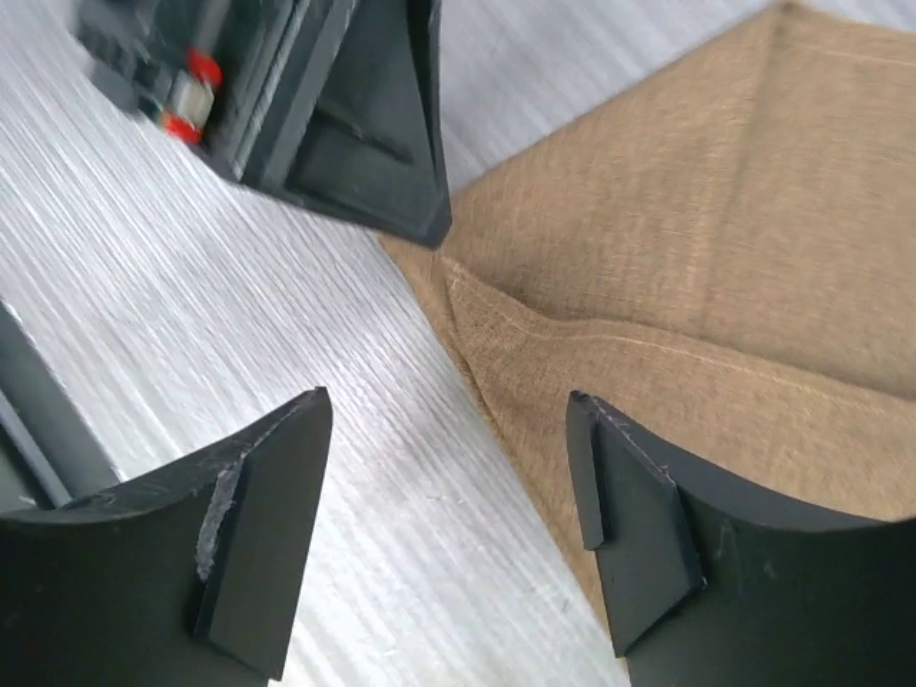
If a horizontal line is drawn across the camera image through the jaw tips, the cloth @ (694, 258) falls above it.
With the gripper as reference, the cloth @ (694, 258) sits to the right.
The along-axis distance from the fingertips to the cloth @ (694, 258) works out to 11.3 cm.
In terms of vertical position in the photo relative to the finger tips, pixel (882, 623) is further down.
